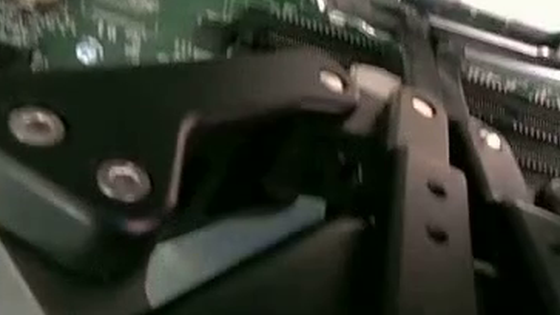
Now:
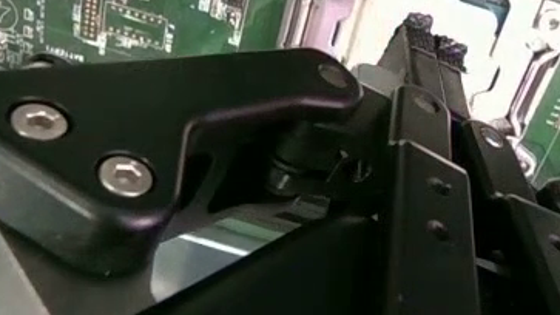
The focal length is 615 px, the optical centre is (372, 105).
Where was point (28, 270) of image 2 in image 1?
on the gripper
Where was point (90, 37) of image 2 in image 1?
out of view
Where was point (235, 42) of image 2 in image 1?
out of view
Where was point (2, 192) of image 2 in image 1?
on the gripper
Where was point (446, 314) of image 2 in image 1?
on the gripper
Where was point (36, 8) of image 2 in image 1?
out of view
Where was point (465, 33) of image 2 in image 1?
out of view
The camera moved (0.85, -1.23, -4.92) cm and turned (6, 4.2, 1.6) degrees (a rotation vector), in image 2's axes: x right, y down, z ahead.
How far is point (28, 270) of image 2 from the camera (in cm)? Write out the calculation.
Same point in image 1: it moves with the camera, so can't triangulate
Depth ≈ 6.8 cm
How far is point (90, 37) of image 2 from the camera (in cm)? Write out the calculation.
Same point in image 1: out of view, so can't triangulate
Depth ≈ 19.8 cm
